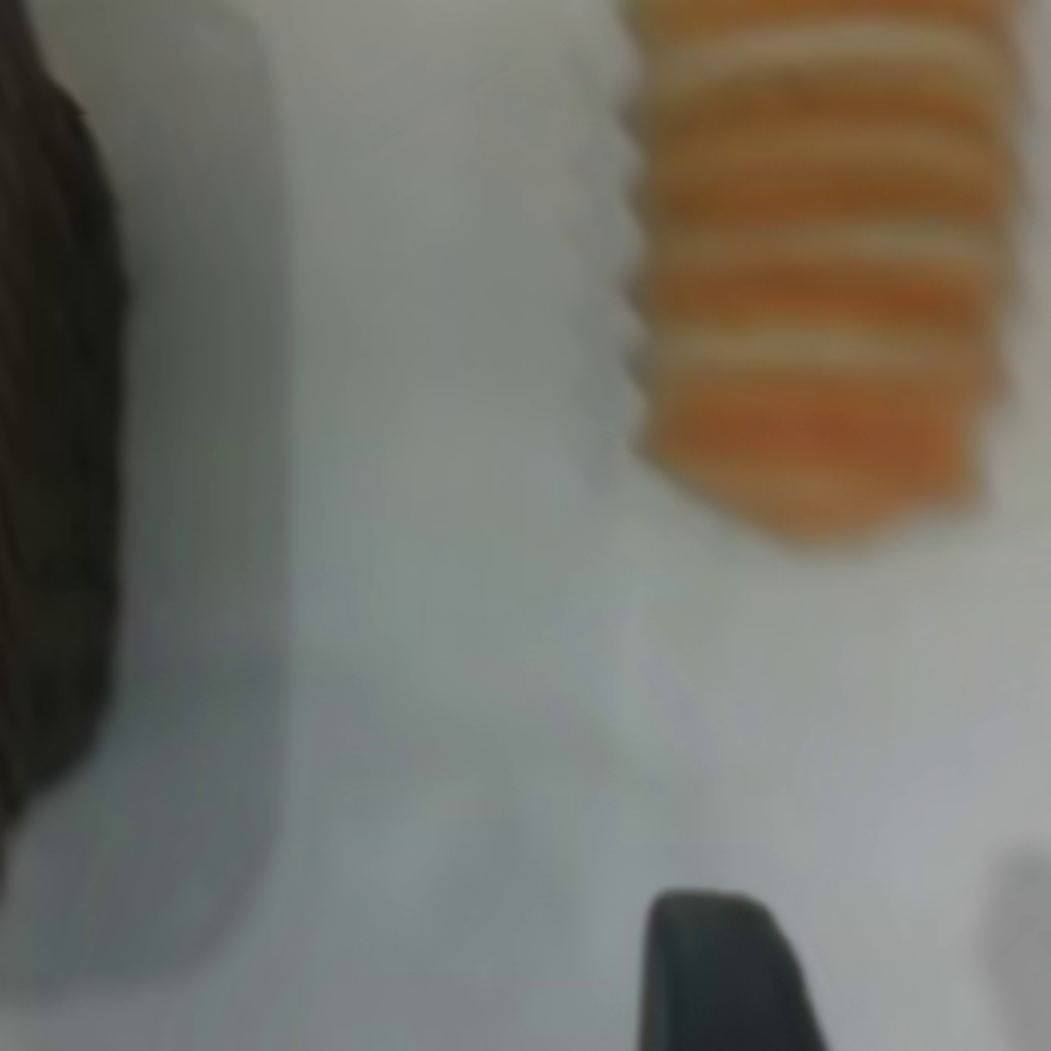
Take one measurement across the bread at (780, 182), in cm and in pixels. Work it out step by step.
True size ≈ 5.7 cm
Opposite edges: (645, 182), (1016, 182)
Size in the image = 1016 - 645 = 371 px
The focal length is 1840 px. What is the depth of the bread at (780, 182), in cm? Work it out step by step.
Distance from the camera = focal length * true size / size in the image = 1840 * 5.7 / 371 = 28.3 cm
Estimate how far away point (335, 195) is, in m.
0.366
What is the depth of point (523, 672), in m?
0.338
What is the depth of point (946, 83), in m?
0.288
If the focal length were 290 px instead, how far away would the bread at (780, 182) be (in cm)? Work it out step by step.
Distance from the camera = focal length * true size / size in the image = 290 * 5.7 / 371 = 4.5 cm
